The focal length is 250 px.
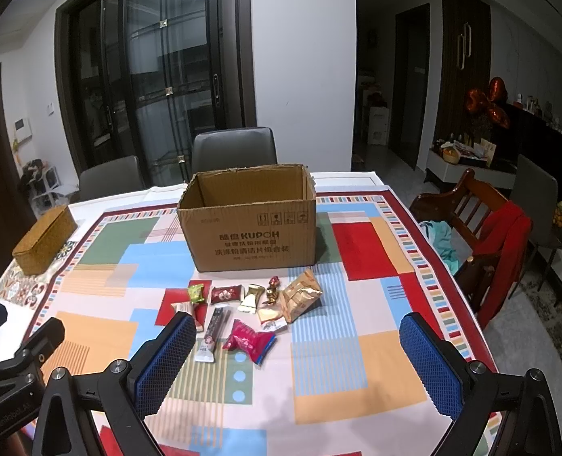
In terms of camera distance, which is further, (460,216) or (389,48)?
(389,48)

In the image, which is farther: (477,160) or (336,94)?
(477,160)

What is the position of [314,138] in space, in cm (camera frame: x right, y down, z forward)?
(20.1, -55.3, 145.6)

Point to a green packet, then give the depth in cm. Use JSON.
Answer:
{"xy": [196, 294], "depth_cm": 40.8}

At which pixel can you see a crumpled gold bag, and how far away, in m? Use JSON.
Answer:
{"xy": [300, 295], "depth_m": 0.367}

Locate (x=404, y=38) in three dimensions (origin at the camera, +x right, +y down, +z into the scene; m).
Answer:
(1.527, -2.504, 2.223)

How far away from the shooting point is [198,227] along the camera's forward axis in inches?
15.81

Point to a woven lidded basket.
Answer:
[44, 240]

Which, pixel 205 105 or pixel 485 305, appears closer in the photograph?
pixel 485 305

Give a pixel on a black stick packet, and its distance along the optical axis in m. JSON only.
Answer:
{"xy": [214, 329], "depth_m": 0.350}

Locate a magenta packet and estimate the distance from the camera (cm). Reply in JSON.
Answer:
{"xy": [249, 340], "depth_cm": 31.9}

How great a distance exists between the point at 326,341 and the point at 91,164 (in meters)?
2.271

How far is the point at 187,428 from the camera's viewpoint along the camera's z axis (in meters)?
0.231

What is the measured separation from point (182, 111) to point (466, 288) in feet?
5.797

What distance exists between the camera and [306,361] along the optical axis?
313mm

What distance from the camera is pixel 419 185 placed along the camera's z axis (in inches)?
90.45

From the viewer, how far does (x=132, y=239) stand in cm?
58.3

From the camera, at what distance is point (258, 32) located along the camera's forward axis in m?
1.070

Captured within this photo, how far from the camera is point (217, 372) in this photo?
0.303 metres

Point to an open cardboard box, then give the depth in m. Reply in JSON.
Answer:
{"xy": [249, 232], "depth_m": 0.411}

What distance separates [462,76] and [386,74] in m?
1.487

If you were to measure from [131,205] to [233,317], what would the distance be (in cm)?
61.1

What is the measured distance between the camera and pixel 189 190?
0.446 m
